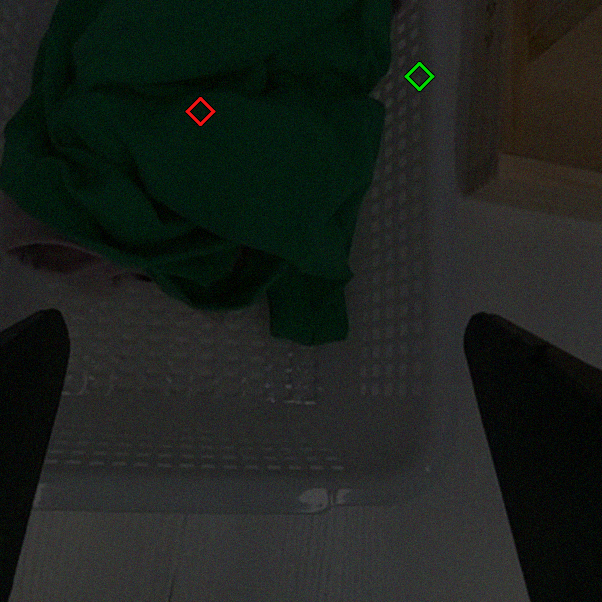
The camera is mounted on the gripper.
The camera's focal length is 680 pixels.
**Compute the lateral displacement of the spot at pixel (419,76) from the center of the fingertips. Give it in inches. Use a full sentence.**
The side-to-side move that centers the gripper on the spot at pixel (419,76) is 3.0 in right.

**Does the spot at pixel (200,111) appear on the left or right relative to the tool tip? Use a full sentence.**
Aligning the TCP with the spot at pixel (200,111) requires a shift to the left.

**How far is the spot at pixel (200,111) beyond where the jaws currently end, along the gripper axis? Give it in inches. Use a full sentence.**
In the gripper's forward direction, the gap from the tips to the spot at pixel (200,111) measures 7.2 in.

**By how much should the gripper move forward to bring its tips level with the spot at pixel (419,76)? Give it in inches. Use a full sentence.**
The axial distance from the jaws to the spot at pixel (419,76) is 9.1 in.

